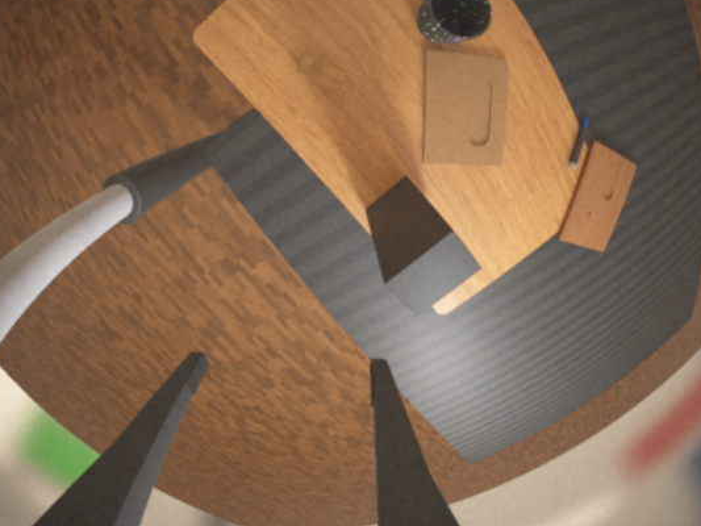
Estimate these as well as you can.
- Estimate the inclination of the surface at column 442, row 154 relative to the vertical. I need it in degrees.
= 90
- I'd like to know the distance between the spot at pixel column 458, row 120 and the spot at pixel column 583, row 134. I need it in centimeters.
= 24.3
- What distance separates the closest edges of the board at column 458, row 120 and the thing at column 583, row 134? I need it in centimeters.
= 14.2
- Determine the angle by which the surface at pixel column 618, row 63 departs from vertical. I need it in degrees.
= 90
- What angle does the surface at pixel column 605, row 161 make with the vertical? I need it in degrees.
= 90
